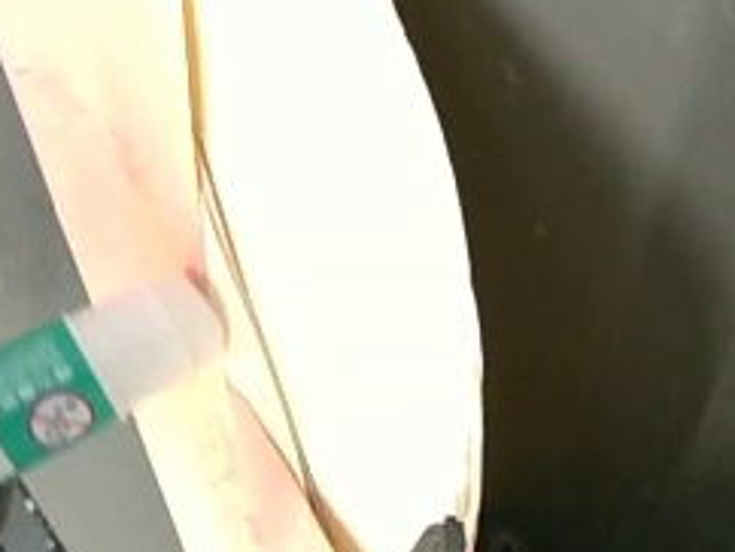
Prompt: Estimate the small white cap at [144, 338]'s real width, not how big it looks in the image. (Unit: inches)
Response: about 0.8 inches

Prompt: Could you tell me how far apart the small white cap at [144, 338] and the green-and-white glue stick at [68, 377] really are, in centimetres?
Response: about 1.3 centimetres

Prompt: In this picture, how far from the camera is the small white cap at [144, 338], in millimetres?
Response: about 188 millimetres

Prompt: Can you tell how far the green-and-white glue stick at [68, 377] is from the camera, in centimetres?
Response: about 18.2 centimetres

